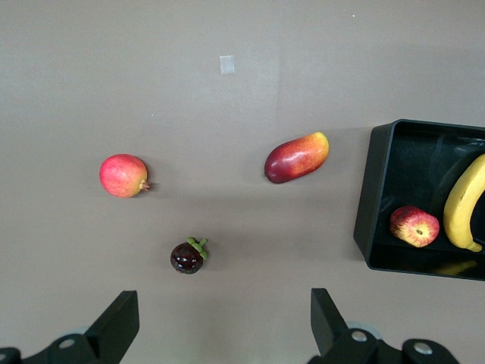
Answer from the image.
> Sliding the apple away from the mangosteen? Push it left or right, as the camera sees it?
Right.
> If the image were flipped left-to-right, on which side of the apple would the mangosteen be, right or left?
Right.
